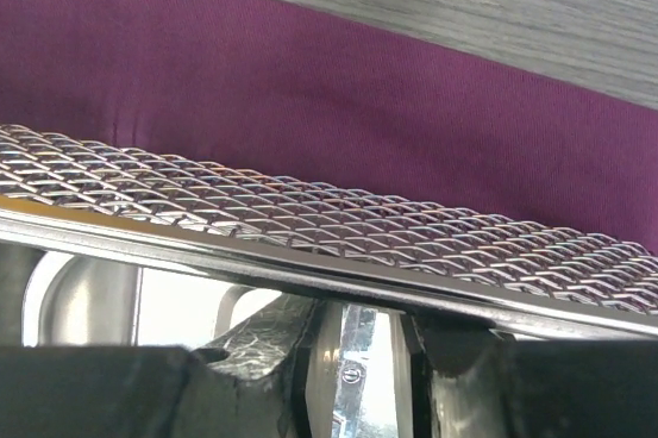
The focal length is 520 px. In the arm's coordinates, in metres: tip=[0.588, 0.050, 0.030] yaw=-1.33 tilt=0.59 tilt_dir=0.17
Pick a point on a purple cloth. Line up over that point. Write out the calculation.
Purple cloth: at (41, 36)
Spot straight below the gripper: (362, 251)
Offset right in the image ≈ -0.084 m
Offset up in the image ≈ 0.064 m
Image right, in the arm's axes = (cos(yaw), sin(yaw)) = (cos(-1.33), sin(-1.33)) = (0.238, -0.971)
Image up, in the arm's axes = (-sin(yaw), cos(yaw)) = (0.971, 0.238)
Move = offset right * image right + offset up * image up = -0.084 * (0.238, -0.971) + 0.064 * (0.971, 0.238) = (0.042, 0.097) m
Target = tip + move = (0.588, 0.050) + (0.042, 0.097) = (0.630, 0.147) m
Distance to move = sqrt(0.042^2 + 0.097^2) = 0.106 m
Lined up before moving (within 0.02 m)? 0.106 >= 0.02, so no
